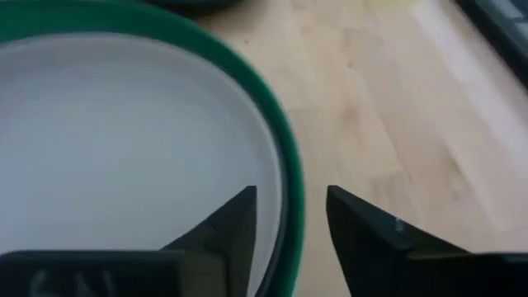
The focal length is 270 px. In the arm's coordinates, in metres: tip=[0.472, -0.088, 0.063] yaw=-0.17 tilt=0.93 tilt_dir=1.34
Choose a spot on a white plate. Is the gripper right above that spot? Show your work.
White plate: at (136, 139)
Spot straight below the gripper: (285, 212)
Gap right in the image ≈ -0.082 m
Gap up in the image ≈ 0.042 m
Image right, in the arm's axes = (cos(yaw), sin(yaw)) = (cos(-0.17), sin(-0.17)) = (0.986, -0.169)
Image up, in the arm's axes = (-sin(yaw), cos(yaw)) = (0.169, 0.986)
Move = gap right × image right + gap up × image up = -0.082 × (0.986, -0.169) + 0.042 × (0.169, 0.986) = (-0.074, 0.055) m
Target = tip + move = (0.472, -0.088) + (-0.074, 0.055) = (0.398, -0.033) m
Distance to move = √((-0.074)² + 0.055²) = 0.092 m
Lined up (within 0.02 m)? 0.092 ≥ 0.02, so no
